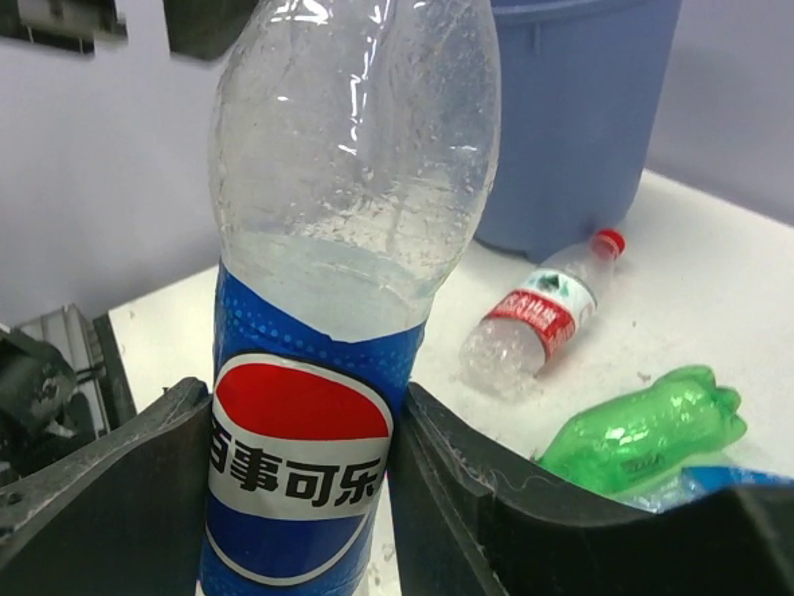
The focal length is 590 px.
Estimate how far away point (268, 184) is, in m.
0.105
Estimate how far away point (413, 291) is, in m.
0.117
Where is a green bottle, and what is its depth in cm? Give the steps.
Position in the image: (668, 423)
Edges: (623, 396), (659, 474)
Size in the image = √((659 − 623)² + (474 − 396)²) = 86 px
Actual size ≈ 5.8 cm
Distance = focal length × actual size / size in the image = 590 × 5.8 / 86 = 39.8 cm
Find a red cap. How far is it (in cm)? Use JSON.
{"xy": [609, 234], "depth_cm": 59.4}
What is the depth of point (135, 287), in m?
0.804
